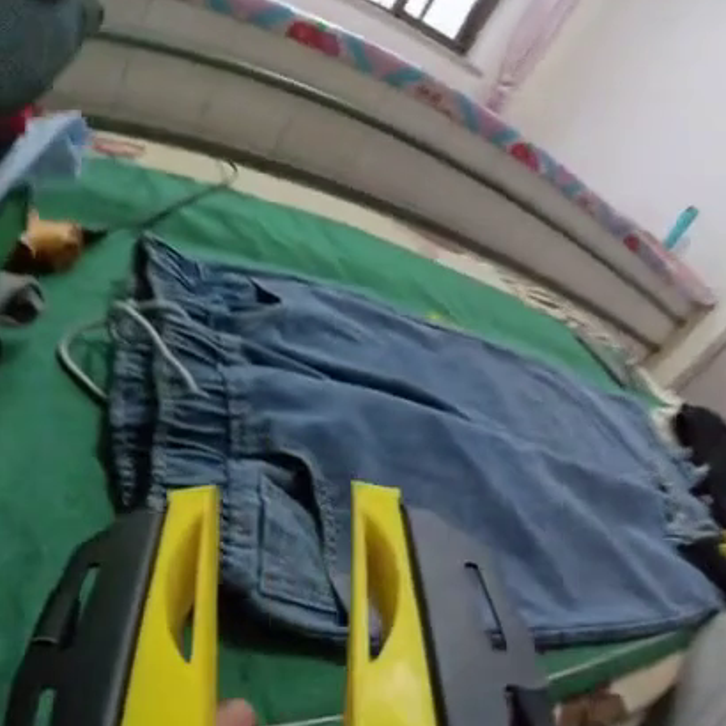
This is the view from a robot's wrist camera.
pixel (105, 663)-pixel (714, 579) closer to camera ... pixel (105, 663)
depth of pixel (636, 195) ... 271.9 centimetres
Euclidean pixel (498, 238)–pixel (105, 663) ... 180.4 centimetres
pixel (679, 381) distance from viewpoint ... 239.1 centimetres
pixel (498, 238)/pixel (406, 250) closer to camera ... pixel (406, 250)
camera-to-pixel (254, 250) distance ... 59.9 centimetres
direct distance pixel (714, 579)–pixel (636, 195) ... 271.6 centimetres
